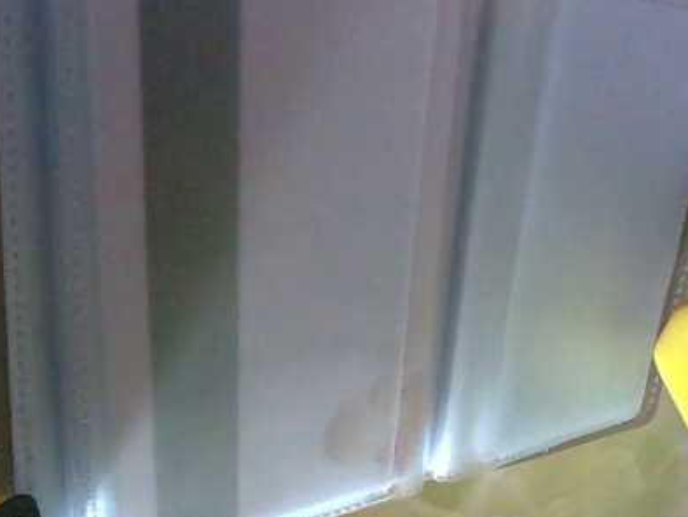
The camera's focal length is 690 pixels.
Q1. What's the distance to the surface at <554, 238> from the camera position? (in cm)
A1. Somewhere near 12.9 cm.

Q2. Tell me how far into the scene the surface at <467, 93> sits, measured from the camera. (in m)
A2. Estimated at 0.110 m.

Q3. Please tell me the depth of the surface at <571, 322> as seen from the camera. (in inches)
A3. It's roughly 5.5 in from the lens.

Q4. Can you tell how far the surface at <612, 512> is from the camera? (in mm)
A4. Somewhere near 181 mm.

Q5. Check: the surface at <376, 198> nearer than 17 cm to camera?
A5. yes

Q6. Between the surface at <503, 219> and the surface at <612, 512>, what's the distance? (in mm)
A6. The distance is about 106 mm.

